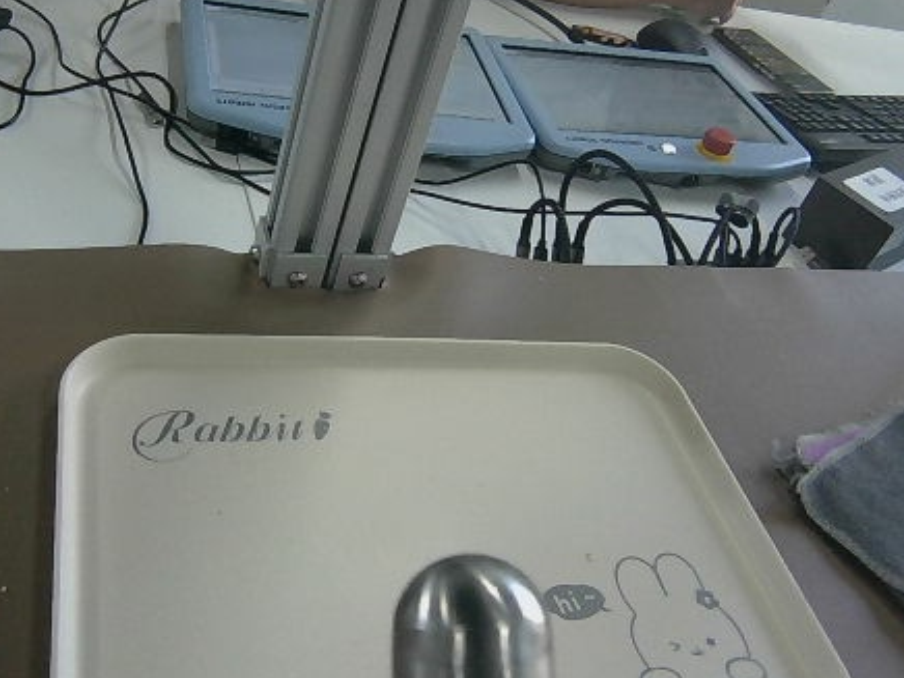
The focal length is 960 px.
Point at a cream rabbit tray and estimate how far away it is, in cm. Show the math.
Position in the image: (262, 486)
Edges: (57, 560), (780, 560)
Apparent size = 780 - 57 = 723 px
True size ~ 30.7 cm
Distance = focal length * true size / apparent size = 960 * 30.7 / 723 = 40.8 cm
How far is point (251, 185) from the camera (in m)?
0.742
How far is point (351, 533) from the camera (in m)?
0.397
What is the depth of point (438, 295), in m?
0.527
